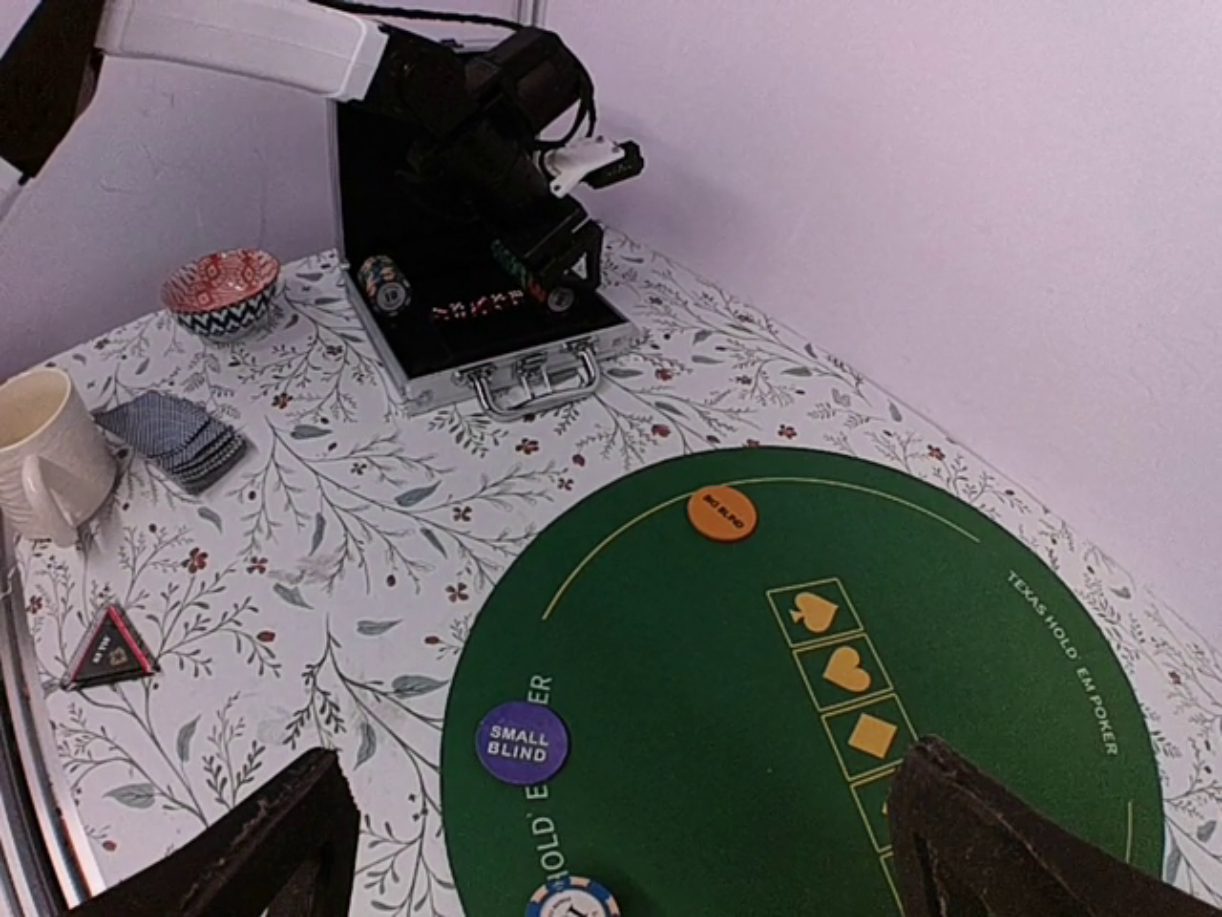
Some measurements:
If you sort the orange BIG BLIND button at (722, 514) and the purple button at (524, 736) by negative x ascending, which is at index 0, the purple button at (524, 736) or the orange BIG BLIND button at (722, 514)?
the orange BIG BLIND button
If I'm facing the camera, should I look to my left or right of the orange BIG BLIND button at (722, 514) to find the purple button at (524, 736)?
right
